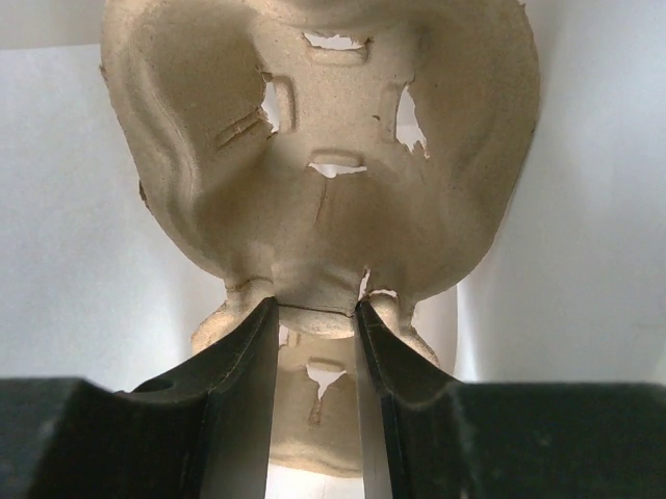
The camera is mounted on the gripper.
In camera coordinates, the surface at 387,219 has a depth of 0.144 m.
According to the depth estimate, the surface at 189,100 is 0.113 m from the camera.
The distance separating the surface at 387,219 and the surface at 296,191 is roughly 0.035 m.
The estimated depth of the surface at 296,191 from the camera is 0.149 m.
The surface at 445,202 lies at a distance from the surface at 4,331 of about 0.341 m.
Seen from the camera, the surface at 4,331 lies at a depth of 0.302 m.
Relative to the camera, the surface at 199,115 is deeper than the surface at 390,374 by 0.038 m.
